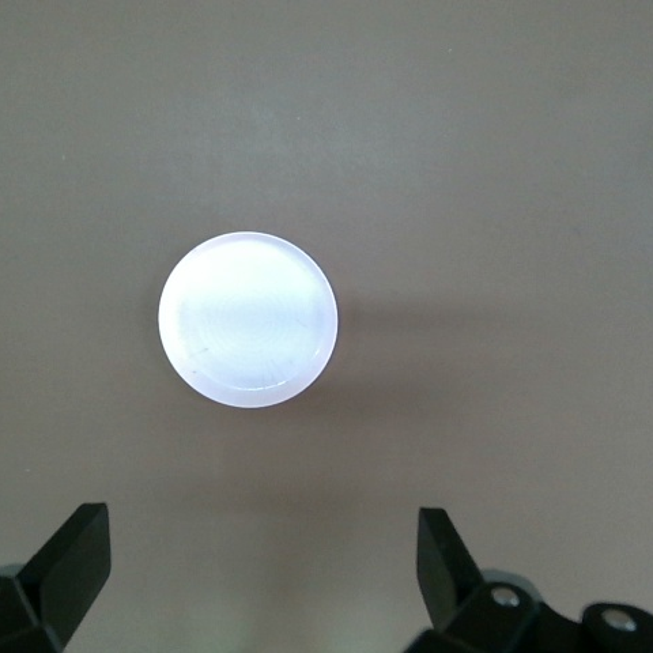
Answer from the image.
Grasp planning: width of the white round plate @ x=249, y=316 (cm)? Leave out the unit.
18.4
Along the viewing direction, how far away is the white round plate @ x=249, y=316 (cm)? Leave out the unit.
55.8
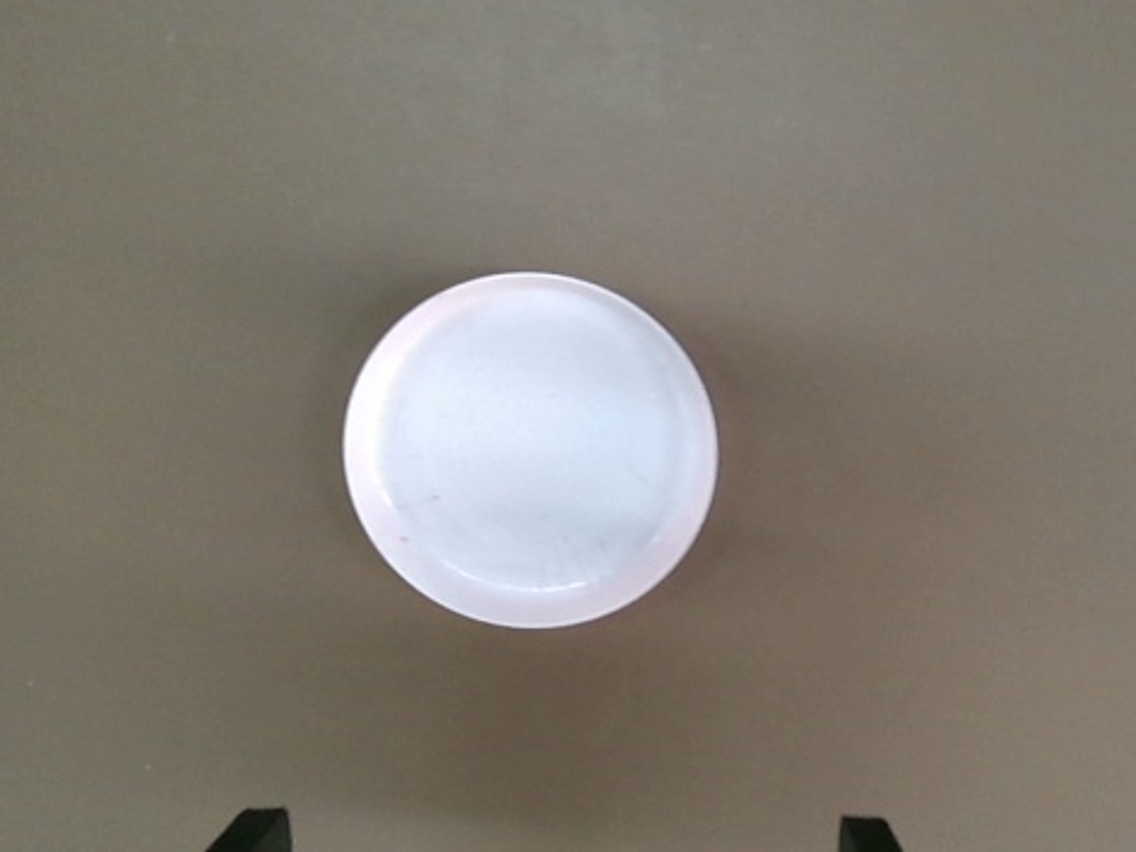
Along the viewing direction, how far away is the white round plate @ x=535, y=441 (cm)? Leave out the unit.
47.9
